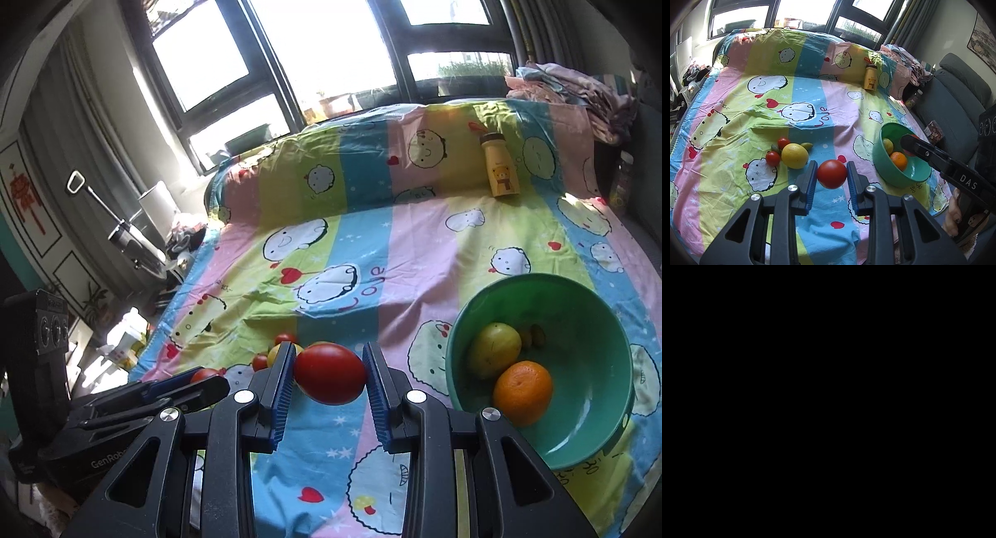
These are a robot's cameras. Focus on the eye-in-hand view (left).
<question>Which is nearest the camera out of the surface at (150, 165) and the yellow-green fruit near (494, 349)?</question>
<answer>yellow-green fruit near (494, 349)</answer>
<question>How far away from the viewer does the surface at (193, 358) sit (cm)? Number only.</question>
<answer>41.5</answer>
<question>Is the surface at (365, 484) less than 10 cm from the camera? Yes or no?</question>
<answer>no</answer>
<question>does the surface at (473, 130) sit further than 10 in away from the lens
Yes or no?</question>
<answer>yes</answer>
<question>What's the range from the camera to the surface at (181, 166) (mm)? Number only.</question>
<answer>1174</answer>
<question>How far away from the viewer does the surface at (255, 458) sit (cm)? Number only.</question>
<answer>24.6</answer>
